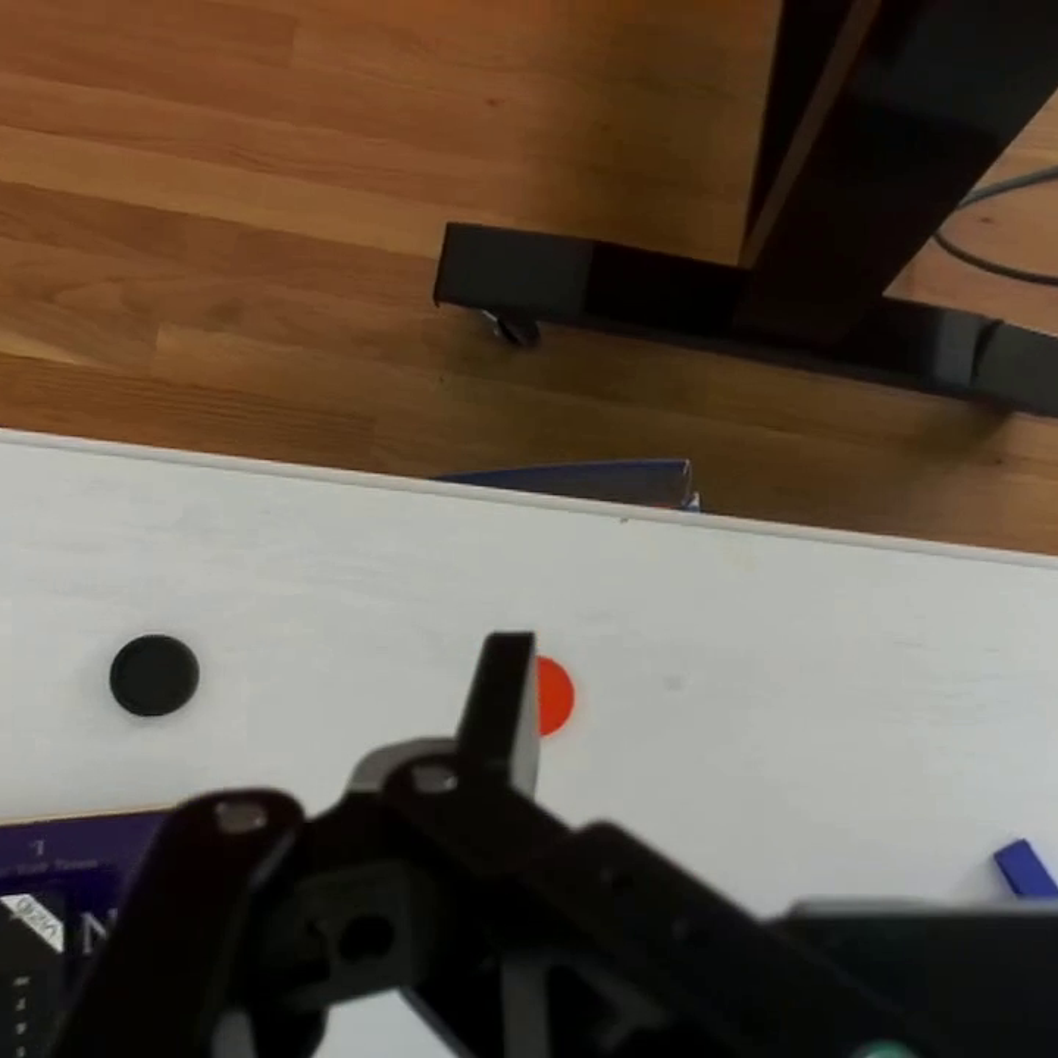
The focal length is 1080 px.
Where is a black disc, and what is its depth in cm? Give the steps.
Pixel: (156, 666)
Edges: (109, 675), (197, 675)
Size in the image = 197 - 109 = 88 px
Actual size ≈ 3.3 cm
Distance = focal length * actual size / size in the image = 1080 * 3.3 / 88 = 40.5 cm
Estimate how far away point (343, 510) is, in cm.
43.6
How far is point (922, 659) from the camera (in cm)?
44.5
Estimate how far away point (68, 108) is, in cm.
111.9
